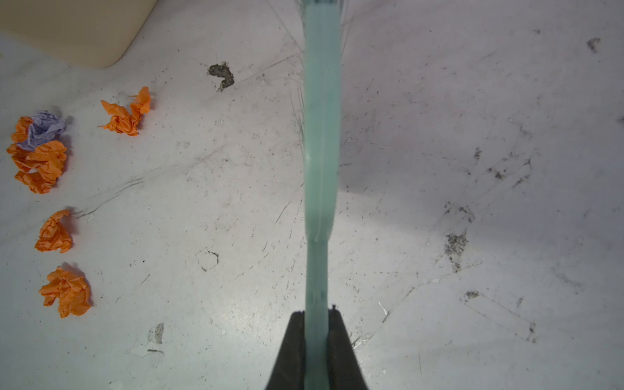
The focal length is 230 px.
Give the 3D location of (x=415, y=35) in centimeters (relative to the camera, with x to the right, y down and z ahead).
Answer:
(8.7, -12.6, 19.1)

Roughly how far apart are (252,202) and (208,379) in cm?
15.7

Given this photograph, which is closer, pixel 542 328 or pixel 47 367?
pixel 542 328

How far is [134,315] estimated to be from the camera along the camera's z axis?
0.23 metres

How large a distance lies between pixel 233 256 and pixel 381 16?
240mm

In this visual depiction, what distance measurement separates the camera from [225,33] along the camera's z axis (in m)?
0.23

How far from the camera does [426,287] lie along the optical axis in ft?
0.59

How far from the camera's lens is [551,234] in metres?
0.17

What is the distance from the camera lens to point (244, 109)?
220 millimetres

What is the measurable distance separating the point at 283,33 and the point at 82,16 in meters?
0.18

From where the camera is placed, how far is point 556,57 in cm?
17.0

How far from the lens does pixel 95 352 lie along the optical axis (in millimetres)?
240

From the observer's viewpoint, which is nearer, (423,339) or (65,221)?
(423,339)

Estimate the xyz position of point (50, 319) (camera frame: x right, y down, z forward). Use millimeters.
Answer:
(-287, 128, 255)

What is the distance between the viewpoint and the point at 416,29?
191mm

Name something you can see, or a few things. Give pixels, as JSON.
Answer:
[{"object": "green brush", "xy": [321, 135]}]

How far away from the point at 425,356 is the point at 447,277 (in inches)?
2.32
